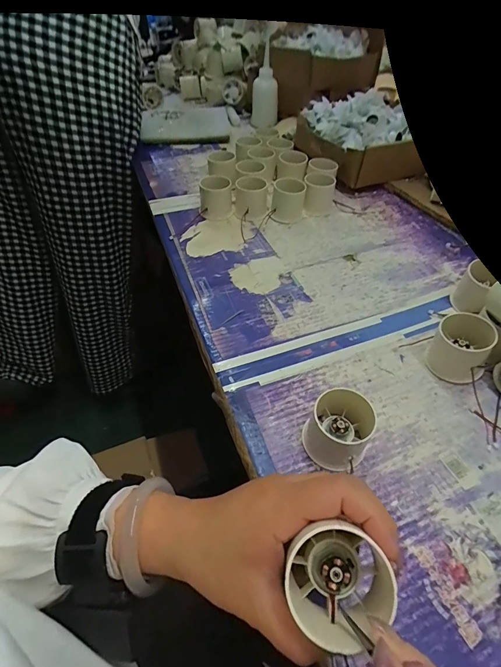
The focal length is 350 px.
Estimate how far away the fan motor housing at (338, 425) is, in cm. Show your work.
Edges: (357, 392), (320, 468)
Actual size: about 7.3 cm
Size in pixels = sqrt((357 - 320)^2 + (468 - 392)^2) = 85 px
Depth = focal length * actual size / size in pixels = 350 * 7.3 / 85 = 30.1 cm
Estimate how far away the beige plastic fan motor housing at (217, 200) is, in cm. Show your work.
Edges: (215, 175), (215, 220)
Actual size: about 7.2 cm
Size in pixels = 220 - 175 = 45 px
Depth = focal length * actual size / size in pixels = 350 * 7.2 / 45 = 56.0 cm
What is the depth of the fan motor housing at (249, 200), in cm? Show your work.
Edges: (249, 175), (249, 219)
Actual size: about 7.1 cm
Size in pixels = 219 - 175 = 44 px
Depth = focal length * actual size / size in pixels = 350 * 7.1 / 44 = 56.5 cm
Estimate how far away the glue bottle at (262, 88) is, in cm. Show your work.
Edges: (267, 37), (267, 127)
Actual size: about 20.3 cm
Size in pixels = 127 - 37 = 90 px
Depth = focal length * actual size / size in pixels = 350 * 20.3 / 90 = 78.9 cm
